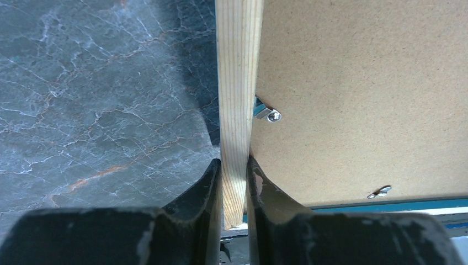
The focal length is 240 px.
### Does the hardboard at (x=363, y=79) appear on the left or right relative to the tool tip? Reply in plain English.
That's right.

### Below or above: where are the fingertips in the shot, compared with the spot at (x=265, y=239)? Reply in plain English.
In the shot, the fingertips are above the spot at (x=265, y=239).

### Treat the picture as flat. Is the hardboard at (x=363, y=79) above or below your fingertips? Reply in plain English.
In the picture, the hardboard at (x=363, y=79) is above the fingertips.

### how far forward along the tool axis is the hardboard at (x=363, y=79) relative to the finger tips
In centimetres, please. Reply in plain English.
Roughly 1.0 centimeters ahead of the tips.

